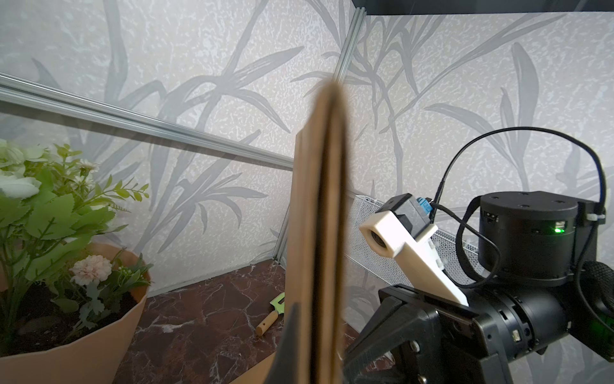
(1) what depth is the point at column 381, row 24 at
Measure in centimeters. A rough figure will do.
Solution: 76cm
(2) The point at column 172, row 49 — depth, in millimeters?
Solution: 419mm
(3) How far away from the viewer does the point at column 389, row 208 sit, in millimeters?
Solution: 181mm
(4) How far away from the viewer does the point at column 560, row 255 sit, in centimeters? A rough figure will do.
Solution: 16cm
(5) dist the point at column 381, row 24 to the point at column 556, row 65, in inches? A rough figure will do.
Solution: 20in
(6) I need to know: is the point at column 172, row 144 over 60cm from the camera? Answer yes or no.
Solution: no
